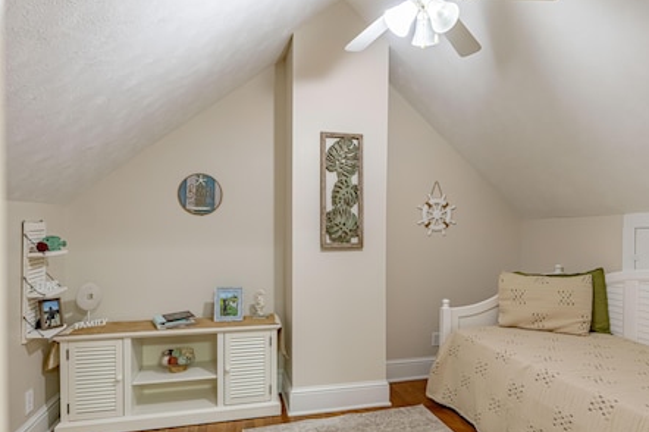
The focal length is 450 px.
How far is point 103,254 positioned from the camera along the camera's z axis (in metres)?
3.25

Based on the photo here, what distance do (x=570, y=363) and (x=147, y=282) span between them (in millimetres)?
2724

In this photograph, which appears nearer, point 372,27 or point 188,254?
point 372,27

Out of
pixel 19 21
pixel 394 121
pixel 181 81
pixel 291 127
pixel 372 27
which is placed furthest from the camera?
pixel 394 121

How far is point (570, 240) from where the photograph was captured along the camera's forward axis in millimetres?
3336

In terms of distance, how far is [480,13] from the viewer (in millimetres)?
2417

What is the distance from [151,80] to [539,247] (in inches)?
124

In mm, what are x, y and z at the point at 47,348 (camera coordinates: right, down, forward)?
(-1627, 792, 2918)

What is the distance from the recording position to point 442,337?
10.3 ft

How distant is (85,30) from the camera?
1.58 m

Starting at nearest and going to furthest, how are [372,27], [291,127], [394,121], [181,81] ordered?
[372,27], [181,81], [291,127], [394,121]

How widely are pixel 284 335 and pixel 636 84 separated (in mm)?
2689

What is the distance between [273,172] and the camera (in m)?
3.50

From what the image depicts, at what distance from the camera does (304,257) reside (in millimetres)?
3047

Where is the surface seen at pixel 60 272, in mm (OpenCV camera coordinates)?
(-1663, 361, 3119)

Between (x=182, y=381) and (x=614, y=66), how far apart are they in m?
3.07

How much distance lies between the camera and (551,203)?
340 cm

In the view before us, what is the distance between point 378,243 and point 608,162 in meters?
1.55

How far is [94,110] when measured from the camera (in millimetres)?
2159

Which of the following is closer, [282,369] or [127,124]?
[127,124]

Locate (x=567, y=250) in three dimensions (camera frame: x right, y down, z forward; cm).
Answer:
(192, 27, 337)

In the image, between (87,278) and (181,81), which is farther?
(87,278)

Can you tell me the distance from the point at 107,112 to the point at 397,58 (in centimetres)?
203
